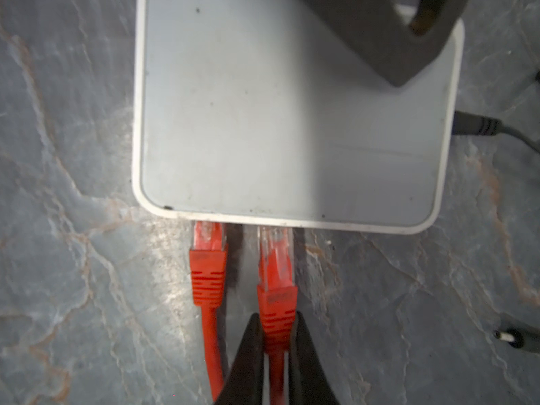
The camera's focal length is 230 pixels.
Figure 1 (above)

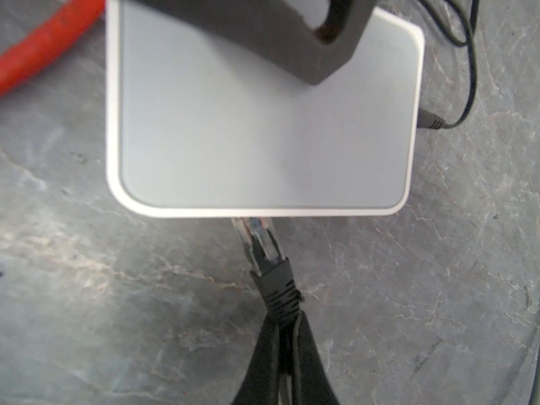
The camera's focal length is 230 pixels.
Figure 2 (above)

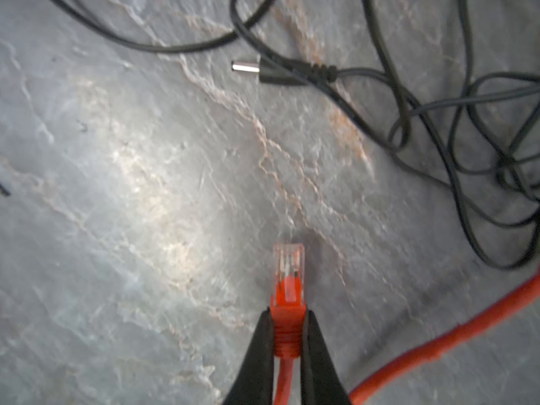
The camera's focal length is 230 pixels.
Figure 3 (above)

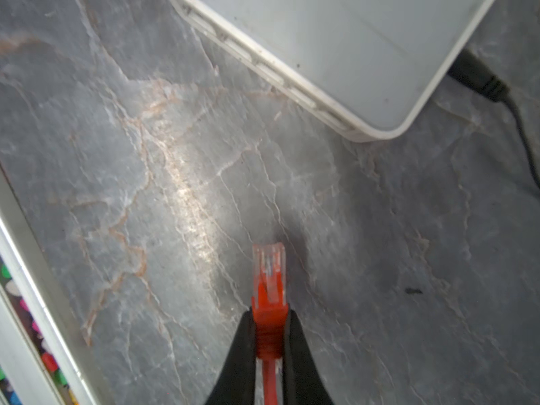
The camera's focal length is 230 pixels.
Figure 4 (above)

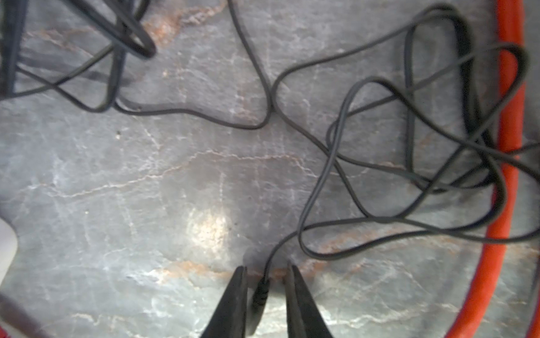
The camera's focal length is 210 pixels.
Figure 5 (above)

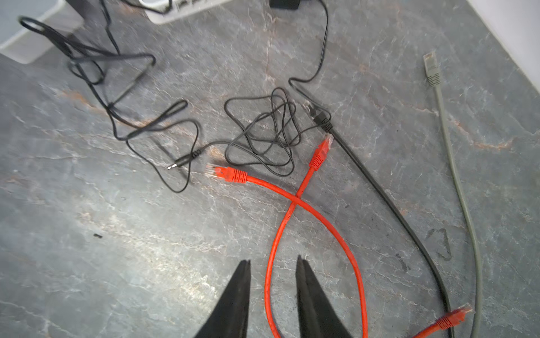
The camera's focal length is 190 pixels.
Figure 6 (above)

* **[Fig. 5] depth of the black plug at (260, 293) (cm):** 9.8
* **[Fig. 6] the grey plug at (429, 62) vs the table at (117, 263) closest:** table
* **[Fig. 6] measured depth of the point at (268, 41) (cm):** 22.3
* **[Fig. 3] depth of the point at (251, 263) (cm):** 9.9
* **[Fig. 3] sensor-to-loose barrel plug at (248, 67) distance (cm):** 8.0
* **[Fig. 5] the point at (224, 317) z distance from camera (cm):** 6.9
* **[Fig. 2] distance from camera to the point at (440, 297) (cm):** 14.9
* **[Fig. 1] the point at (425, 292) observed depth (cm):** 10.9
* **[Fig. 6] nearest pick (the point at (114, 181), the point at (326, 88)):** point at (114, 181)
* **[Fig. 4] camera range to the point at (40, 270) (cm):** 11.1
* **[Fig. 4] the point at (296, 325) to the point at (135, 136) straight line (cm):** 9.8
